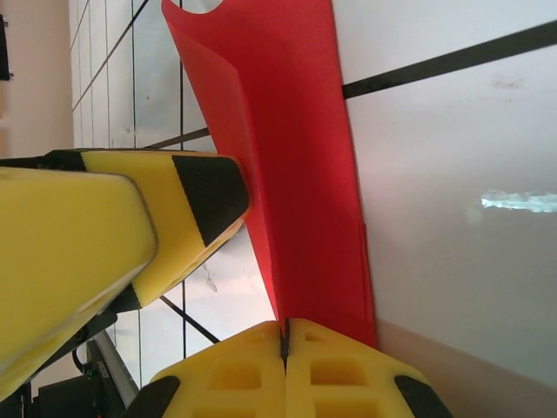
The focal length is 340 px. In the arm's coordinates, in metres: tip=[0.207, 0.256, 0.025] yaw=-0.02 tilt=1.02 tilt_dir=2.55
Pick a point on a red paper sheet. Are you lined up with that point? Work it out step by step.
Red paper sheet: at (259, 60)
Spot straight below the gripper: (317, 331)
Gap right in the picture ≈ -0.017 m
Gap up in the picture ≈ 0.085 m
Picture right, in the arm's axes = (cos(yaw), sin(yaw)) = (cos(-0.02), sin(-0.02)) = (1.000, -0.020)
Picture up, in the arm's axes = (-sin(yaw), cos(yaw)) = (0.020, 1.000)
Move = gap right × picture right + gap up × picture up = -0.017 × (1.000, -0.020) + 0.085 × (0.020, 1.000) = (-0.015, 0.085) m
Target = tip + move = (0.207, 0.256) + (-0.015, 0.085) = (0.192, 0.341) m
Distance to move = √((-0.015)² + 0.085²) = 0.086 m
Lined up (within 0.02 m)? 0.086 ≥ 0.02, so no
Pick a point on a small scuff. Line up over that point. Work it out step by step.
Small scuff: at (538, 204)
Spot straight below the gripper: (317, 331)
Gap right in the picture ≈ 0.054 m
Gap up in the picture ≈ 0.034 m
Picture right, in the arm's axes = (cos(yaw), sin(yaw)) = (cos(-0.02), sin(-0.02)) = (1.000, -0.020)
Picture up, in the arm's axes = (-sin(yaw), cos(yaw)) = (0.020, 1.000)
Move = gap right × picture right + gap up × picture up = 0.054 × (1.000, -0.020) + 0.034 × (0.020, 1.000) = (0.055, 0.033) m
Target = tip + move = (0.207, 0.256) + (0.055, 0.033) = (0.262, 0.289) m
Distance to move = √(0.055² + 0.033²) = 0.064 m
Already lined up (within 0.02 m)? 0.064 ≥ 0.02, so no
